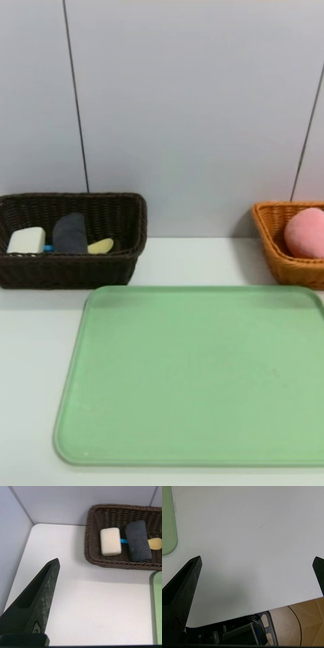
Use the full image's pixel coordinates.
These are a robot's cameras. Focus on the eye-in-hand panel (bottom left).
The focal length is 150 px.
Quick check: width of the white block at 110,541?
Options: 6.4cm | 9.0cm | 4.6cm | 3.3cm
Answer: 6.4cm
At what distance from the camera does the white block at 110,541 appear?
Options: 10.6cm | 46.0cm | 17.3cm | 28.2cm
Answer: 46.0cm
